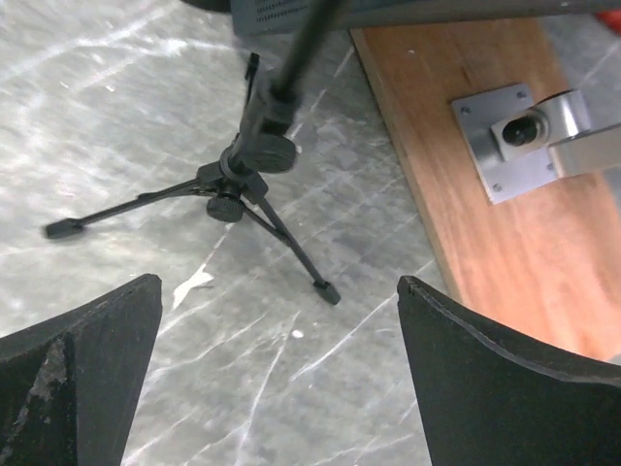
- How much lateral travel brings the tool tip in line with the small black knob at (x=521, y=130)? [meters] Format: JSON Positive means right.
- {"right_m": 0.189}
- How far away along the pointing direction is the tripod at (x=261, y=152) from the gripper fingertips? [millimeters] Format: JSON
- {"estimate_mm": 46}
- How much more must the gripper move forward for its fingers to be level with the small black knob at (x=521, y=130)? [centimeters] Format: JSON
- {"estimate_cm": 20.0}
